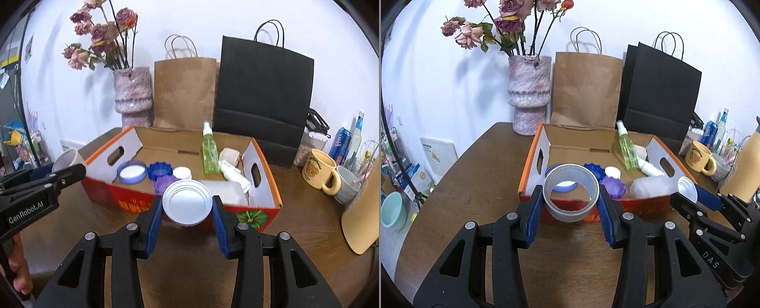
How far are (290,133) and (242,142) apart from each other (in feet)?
0.463

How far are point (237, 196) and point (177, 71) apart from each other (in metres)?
0.371

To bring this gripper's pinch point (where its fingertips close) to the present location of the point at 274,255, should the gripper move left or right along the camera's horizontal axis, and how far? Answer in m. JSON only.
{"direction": "right", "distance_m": 0.047}

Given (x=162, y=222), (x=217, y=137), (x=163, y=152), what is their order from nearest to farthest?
1. (x=162, y=222)
2. (x=217, y=137)
3. (x=163, y=152)

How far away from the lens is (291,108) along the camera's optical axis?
0.912 ft

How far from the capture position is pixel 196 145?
1.234ft

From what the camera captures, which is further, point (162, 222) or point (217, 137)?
point (217, 137)

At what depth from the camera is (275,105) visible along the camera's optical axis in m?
0.293

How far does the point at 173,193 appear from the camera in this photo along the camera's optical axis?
0.382 ft

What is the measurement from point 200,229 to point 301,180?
0.312 meters

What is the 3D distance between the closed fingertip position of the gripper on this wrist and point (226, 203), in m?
0.099

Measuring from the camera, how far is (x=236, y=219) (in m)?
0.085

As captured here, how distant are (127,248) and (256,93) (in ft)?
1.215

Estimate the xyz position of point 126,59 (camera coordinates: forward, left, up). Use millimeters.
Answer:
(315, 173, 287)

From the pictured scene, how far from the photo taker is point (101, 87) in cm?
51.9

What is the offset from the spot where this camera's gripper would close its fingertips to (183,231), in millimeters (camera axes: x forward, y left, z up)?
(73, 7, -71)

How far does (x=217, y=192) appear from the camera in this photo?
0.220 meters

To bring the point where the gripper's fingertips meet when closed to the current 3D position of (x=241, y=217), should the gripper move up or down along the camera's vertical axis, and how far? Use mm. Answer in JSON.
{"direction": "down", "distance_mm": 39}

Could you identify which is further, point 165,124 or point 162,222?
point 165,124

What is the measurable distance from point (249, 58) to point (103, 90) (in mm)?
598

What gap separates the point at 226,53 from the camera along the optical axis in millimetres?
270

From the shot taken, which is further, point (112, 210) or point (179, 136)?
point (179, 136)

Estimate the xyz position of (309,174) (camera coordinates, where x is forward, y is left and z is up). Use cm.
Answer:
(28.4, -32.3, -3.9)

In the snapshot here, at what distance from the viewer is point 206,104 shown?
1.267 feet

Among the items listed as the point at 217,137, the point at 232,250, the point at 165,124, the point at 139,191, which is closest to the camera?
the point at 232,250

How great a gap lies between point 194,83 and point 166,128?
153 mm

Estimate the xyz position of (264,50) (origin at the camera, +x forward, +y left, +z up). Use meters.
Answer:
(0.235, -0.182, 0.261)
